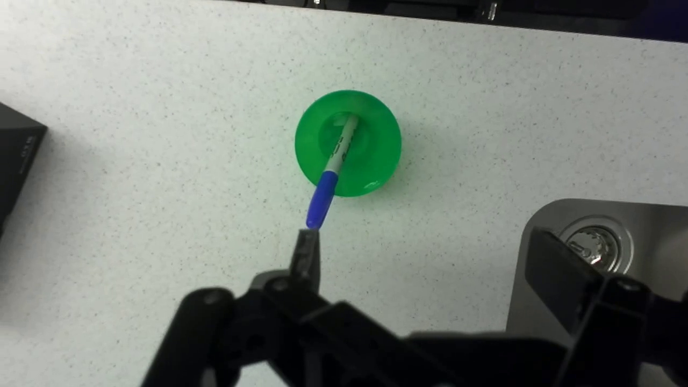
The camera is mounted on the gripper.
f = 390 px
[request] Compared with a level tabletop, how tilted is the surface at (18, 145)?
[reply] around 89 deg
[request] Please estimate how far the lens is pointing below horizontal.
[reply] around 78 deg
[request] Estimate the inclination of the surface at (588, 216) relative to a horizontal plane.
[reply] around 11 deg
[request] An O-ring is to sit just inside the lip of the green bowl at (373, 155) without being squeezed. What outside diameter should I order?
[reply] around 70 mm
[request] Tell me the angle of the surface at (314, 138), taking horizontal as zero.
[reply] around 60 deg
